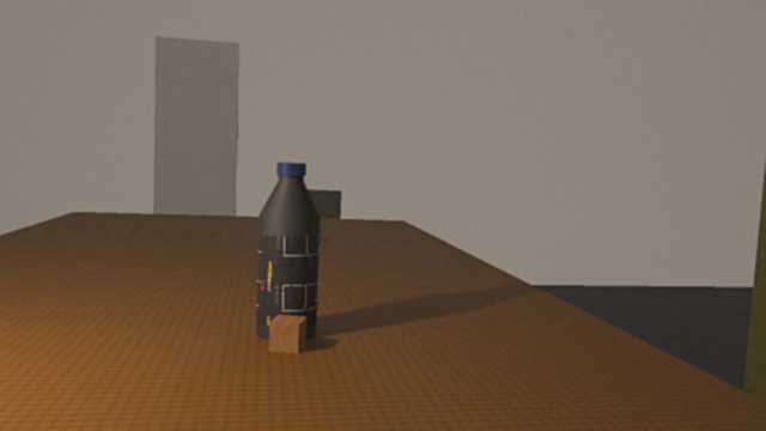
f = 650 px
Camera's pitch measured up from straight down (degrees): 85
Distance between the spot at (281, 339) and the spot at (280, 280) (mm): 60
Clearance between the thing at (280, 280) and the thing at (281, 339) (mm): 4
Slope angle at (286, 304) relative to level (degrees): 90
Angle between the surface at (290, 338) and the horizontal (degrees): 90
